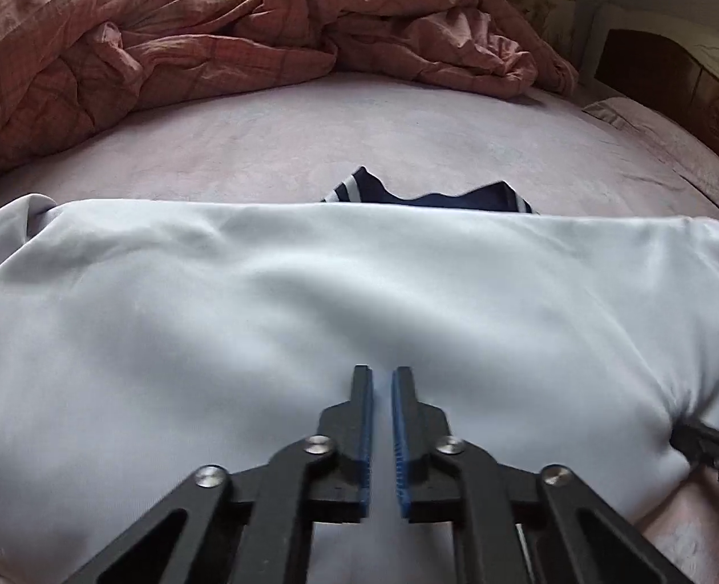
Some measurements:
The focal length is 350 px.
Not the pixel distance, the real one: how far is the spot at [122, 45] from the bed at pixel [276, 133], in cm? 29.0 centimetres
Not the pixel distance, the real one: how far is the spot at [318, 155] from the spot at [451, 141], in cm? 16.9 centimetres
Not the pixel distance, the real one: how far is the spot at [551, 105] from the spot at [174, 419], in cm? 87.3 centimetres
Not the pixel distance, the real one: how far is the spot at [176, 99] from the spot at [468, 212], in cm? 43.1 centimetres
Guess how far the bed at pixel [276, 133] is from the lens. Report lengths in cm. 33.7 centimetres
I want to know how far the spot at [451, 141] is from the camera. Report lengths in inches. 14.8 inches
